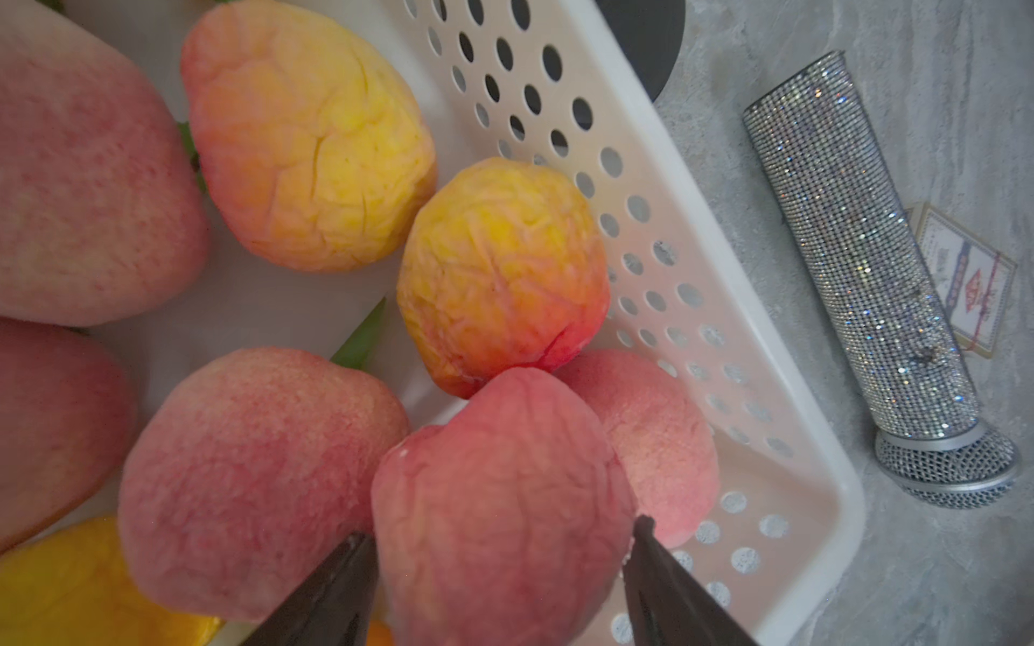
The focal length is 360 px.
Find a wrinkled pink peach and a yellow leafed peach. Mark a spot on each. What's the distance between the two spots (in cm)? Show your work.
Wrinkled pink peach: at (504, 501), depth ≈ 7.2 cm
Yellow leafed peach: at (314, 142), depth ≈ 8.8 cm
Gap across the image ≈ 8.8 cm
Depth gap = 8.8 − 7.2 = 1.6 cm
Straight-line distance = √(gap across the image² + depth gap²) = √(8.8² + 1.6²) = 8.9 cm
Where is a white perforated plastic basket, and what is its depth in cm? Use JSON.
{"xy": [770, 553], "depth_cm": 11.8}
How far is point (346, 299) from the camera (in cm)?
14.1
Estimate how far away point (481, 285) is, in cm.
9.5
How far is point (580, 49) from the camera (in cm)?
8.3
